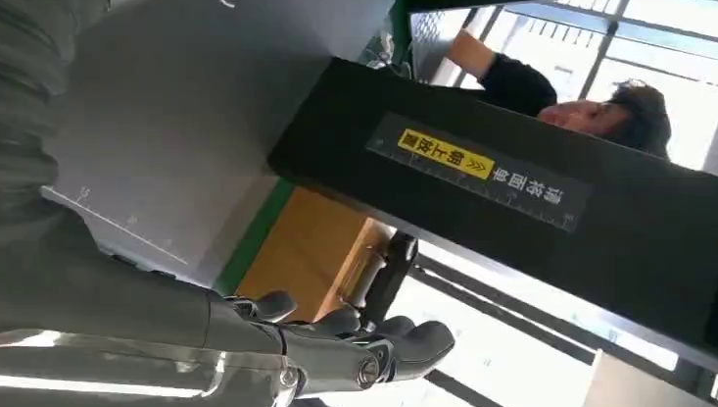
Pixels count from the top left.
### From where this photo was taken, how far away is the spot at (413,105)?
0.448 m

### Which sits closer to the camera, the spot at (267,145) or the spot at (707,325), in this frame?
the spot at (707,325)

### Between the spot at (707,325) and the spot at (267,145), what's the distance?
0.412 m

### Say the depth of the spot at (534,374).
2.806 m

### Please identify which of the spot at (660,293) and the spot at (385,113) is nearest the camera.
the spot at (660,293)

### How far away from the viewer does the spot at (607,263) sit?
0.353 m

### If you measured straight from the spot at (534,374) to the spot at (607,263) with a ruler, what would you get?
2.842 m

